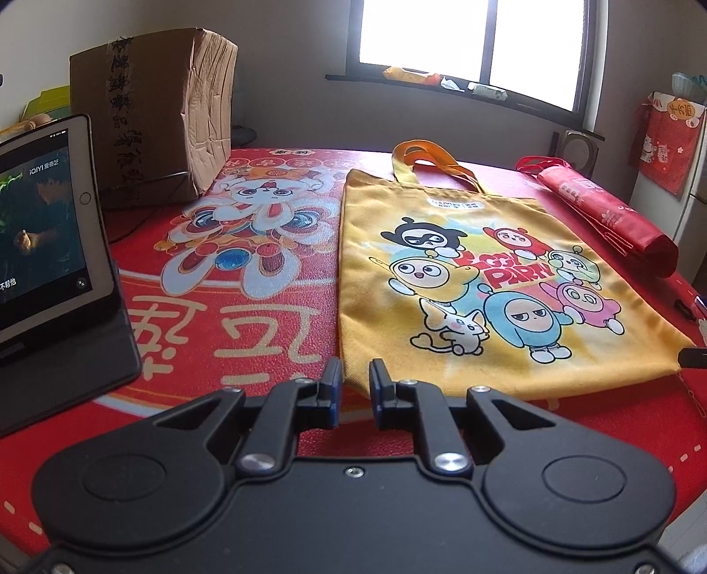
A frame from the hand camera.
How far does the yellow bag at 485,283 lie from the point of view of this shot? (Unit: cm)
29.0 centimeters
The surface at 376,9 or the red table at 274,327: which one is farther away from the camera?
The surface at 376,9
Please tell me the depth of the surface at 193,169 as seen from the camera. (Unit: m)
0.398 meters
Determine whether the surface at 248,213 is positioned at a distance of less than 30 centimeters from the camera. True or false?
False
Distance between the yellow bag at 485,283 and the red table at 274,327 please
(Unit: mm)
192 millimeters
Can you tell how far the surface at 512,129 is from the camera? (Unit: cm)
142.0 centimeters
